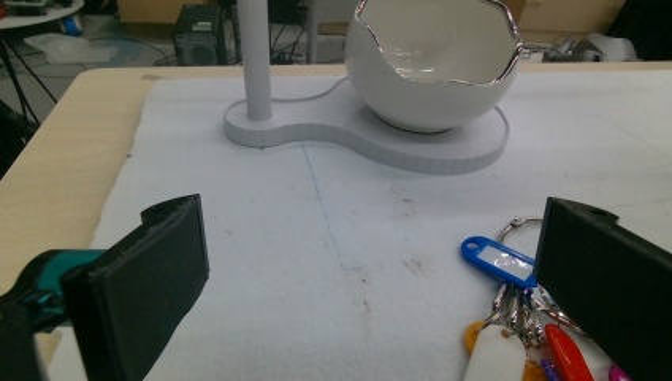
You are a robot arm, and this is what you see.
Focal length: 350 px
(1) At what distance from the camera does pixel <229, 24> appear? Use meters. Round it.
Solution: ~1.62 m
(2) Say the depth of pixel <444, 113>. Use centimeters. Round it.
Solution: ~25 cm
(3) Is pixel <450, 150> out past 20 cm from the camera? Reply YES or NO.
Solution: YES
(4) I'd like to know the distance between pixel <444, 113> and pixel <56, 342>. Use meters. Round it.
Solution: ~0.26 m
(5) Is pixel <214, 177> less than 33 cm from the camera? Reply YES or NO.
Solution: YES
